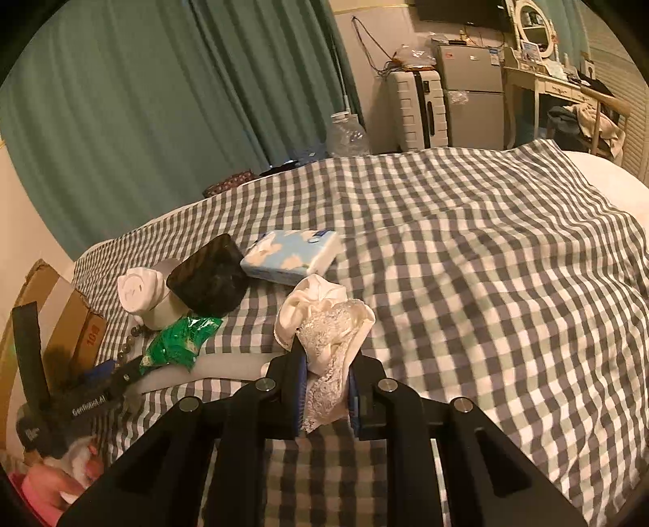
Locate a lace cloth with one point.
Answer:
(329, 337)

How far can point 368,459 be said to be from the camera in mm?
106

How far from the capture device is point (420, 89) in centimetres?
100.5

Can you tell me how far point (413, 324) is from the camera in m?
0.15

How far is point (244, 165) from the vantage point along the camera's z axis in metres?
1.68

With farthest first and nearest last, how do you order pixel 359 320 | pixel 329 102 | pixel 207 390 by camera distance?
pixel 329 102 > pixel 207 390 > pixel 359 320

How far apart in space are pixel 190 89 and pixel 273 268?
1.63 meters

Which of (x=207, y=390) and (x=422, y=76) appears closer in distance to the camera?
(x=207, y=390)

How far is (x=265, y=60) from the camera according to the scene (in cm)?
125.6

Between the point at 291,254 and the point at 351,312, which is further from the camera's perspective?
the point at 291,254

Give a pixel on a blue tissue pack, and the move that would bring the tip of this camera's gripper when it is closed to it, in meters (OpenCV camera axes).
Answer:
(292, 256), offset (-0.025, -0.048, 0.058)

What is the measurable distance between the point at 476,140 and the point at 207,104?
5.639 ft

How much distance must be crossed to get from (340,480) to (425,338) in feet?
0.33

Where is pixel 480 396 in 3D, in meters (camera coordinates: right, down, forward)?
(0.086, 0.069, 0.106)

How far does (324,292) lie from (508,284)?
0.411ft

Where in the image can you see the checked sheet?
(487, 264)

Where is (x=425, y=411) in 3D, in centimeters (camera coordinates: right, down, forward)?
(3.2, 4.4, 6.5)

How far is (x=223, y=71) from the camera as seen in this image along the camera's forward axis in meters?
1.25

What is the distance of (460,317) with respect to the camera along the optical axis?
139 millimetres

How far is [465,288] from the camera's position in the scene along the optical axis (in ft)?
0.48
